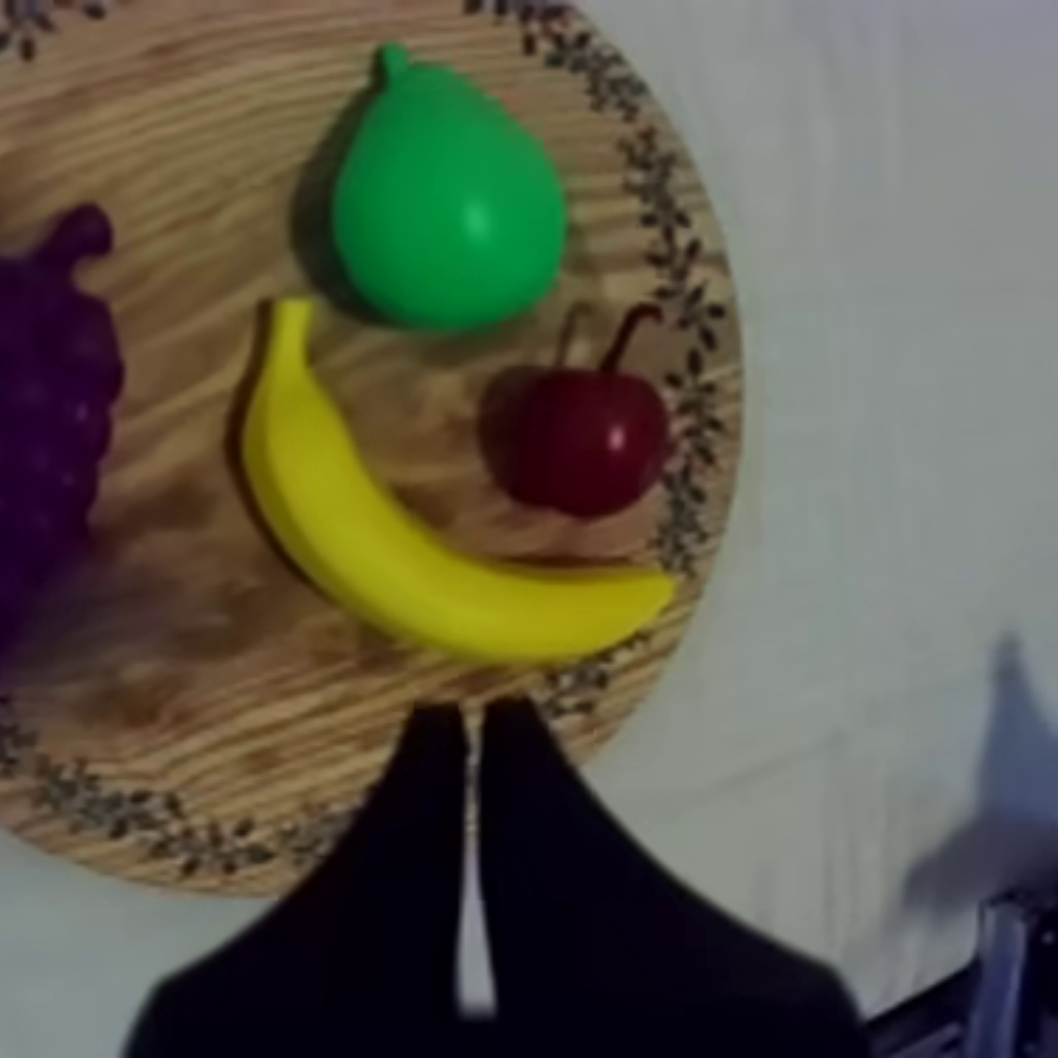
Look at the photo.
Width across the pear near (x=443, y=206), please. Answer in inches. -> 2.8 in
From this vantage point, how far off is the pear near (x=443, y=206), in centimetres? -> 30.0 cm
